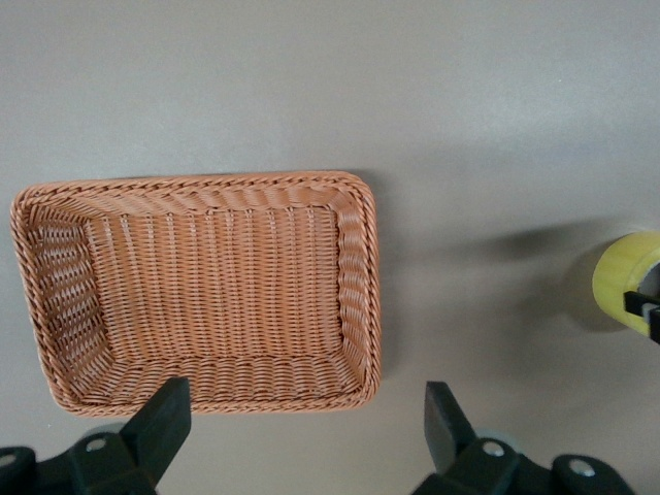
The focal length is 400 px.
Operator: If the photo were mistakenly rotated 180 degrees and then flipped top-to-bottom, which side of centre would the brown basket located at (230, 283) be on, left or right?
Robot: Right
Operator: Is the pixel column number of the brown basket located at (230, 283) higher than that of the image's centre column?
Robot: No
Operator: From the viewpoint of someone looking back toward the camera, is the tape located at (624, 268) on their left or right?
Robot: Left
